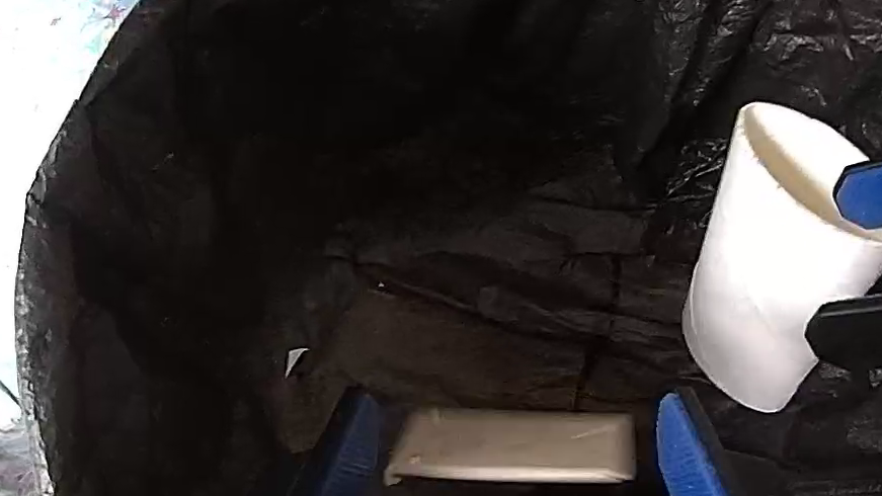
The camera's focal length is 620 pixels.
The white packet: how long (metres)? I'd say 0.048 m.
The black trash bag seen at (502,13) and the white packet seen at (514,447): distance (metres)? My estimate is 0.119 m.
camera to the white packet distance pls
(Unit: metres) About 0.117 m.
